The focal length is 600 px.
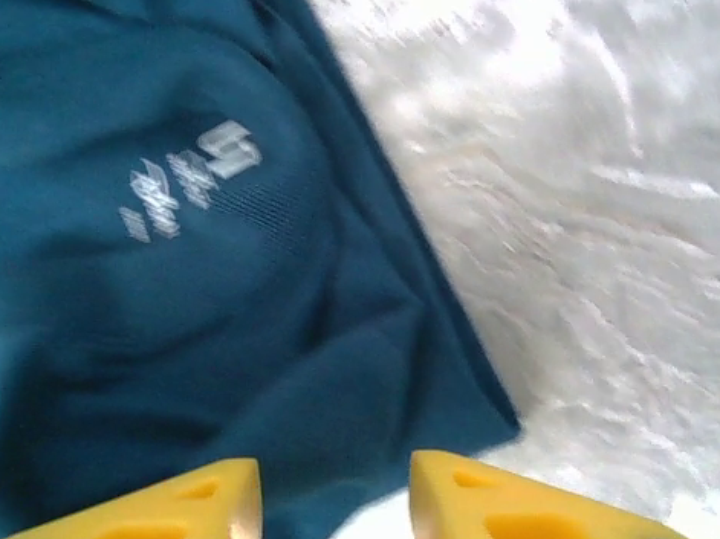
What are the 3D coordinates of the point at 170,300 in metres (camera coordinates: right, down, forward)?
(-0.044, 0.007, 0.135)

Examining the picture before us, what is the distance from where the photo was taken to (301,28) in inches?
5.90

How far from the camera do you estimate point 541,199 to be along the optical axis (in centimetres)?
14.1

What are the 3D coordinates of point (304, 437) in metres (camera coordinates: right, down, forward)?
(-0.011, 0.032, 0.114)

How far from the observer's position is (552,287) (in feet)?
0.462

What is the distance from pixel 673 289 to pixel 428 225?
0.056 metres

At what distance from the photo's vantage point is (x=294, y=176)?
135 millimetres

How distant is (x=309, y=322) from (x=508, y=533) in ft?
0.238

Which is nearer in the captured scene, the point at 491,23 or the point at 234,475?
the point at 234,475

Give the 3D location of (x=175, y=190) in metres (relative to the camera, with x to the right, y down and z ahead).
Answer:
(-0.044, -0.019, 0.140)

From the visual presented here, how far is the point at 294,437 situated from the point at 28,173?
96 millimetres

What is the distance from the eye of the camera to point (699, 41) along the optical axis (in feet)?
0.434

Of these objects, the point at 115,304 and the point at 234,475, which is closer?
the point at 234,475

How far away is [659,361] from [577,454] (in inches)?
1.11

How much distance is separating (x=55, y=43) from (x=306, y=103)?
5.9 cm

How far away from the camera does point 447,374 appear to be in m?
0.131

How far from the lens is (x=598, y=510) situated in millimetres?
72

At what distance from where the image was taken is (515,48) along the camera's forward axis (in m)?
0.141

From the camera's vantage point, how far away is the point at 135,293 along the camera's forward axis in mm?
135

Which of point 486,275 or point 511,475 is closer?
point 511,475

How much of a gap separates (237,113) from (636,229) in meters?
0.094
